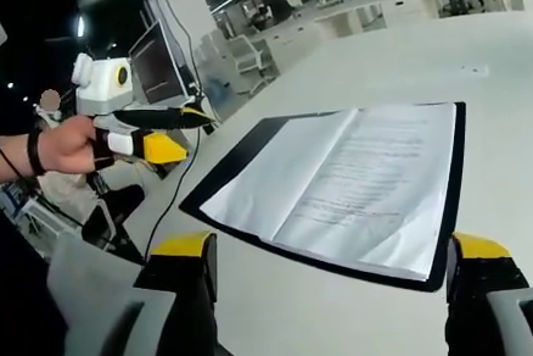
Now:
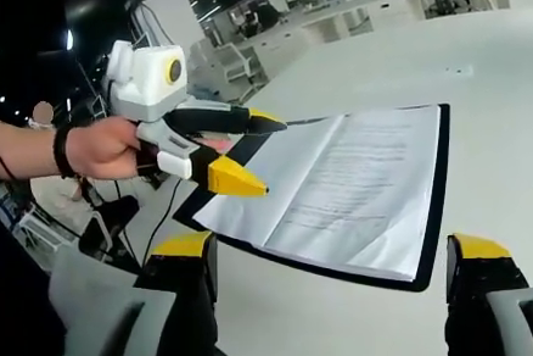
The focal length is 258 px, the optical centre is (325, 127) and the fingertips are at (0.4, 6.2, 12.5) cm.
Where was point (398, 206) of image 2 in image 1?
[413, 203]
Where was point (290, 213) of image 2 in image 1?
[300, 207]
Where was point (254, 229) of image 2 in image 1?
[263, 222]
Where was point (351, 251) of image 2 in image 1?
[363, 248]
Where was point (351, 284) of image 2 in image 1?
[361, 282]
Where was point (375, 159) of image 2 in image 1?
[390, 154]
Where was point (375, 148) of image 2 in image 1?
[390, 143]
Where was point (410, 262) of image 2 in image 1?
[424, 261]
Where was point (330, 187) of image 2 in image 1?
[343, 181]
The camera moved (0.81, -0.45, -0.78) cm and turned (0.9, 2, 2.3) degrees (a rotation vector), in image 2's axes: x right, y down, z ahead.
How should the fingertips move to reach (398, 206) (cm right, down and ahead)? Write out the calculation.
Match in image 1: (413, 203)
Lens distortion: small
Corrected for the turn = (413, 203) rotated by (-0.9, -2, -2.3) degrees = (406, 203)
Disparity in x = 406 - 398 = 8 px, too small to triangulate
Estimated depth ≈ 26.6 cm
Right of the camera ≈ 8.0 cm
Down from the camera ≈ 8.6 cm
From the fingertips = (right, down, depth) - fingertips = (8.0, 8.6, 26.6) - (0.4, 6.2, 12.5) = (7.6, 2.4, 14.1) cm
Would closing now pinch that exact spot? no
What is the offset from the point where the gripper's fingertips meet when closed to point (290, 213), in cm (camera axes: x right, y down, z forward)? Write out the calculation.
Match in image 1: (300, 207)
Lens distortion: small
Corrected for the turn = (300, 207) rotated by (-0.9, -2, -2.3) degrees = (294, 213)
Disparity in x = 294 - 290 = 4 px, too small to triangulate
Estimated depth ≈ 32.6 cm
Right of the camera ≈ -4.7 cm
Down from the camera ≈ 11.4 cm
From the fingertips = (right, down, depth) - fingertips = (-4.7, 11.4, 32.6) - (0.4, 6.2, 12.5) = (-5.1, 5.2, 20.1) cm
Would closing now pinch that exact spot? no
